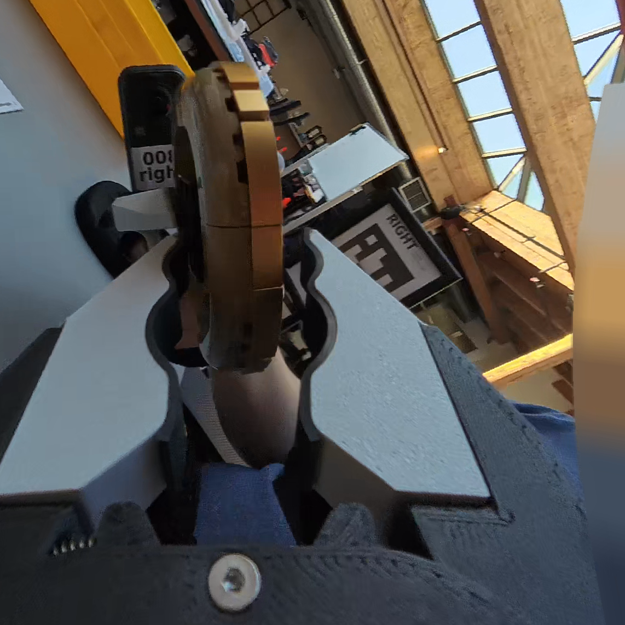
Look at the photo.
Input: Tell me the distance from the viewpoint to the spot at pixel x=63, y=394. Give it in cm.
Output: 7.4 centimeters from the camera.
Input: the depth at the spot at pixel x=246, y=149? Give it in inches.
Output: It's roughly 4.1 inches from the lens.
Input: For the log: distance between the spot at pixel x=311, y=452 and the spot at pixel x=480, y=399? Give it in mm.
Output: Approximately 31 millimeters.
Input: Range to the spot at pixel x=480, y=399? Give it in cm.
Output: Estimated at 8.4 centimeters.
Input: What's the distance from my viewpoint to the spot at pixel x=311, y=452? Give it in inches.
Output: About 3.0 inches from the camera.
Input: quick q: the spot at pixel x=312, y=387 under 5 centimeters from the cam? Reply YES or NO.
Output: NO.
